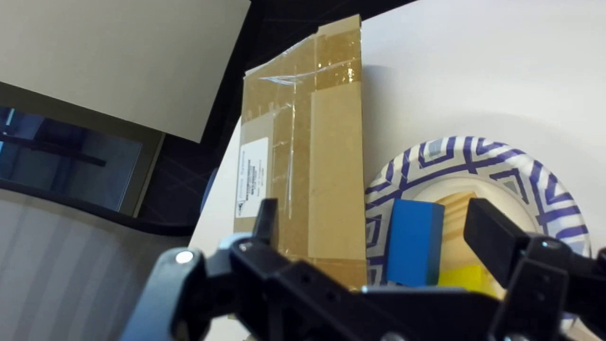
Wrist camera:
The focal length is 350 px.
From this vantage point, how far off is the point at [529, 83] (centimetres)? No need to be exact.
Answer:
26
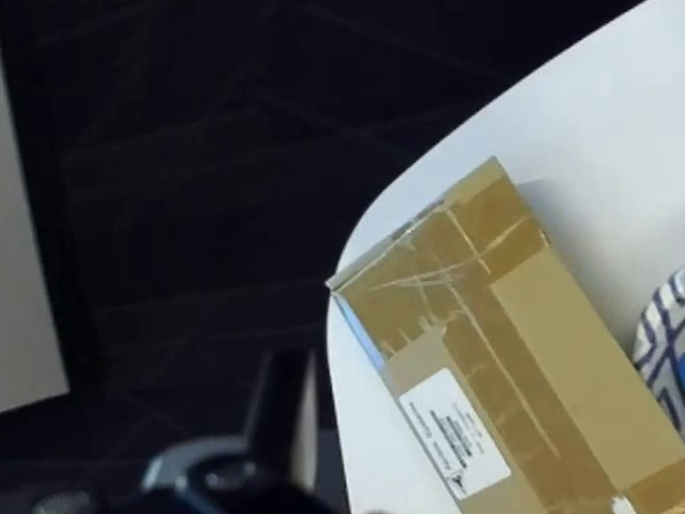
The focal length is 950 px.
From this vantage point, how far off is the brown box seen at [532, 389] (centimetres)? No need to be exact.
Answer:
55
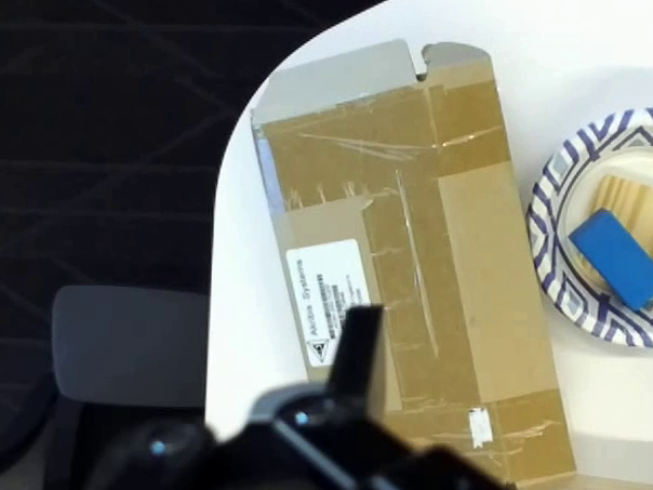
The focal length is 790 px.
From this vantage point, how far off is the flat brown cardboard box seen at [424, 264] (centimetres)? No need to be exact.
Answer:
48
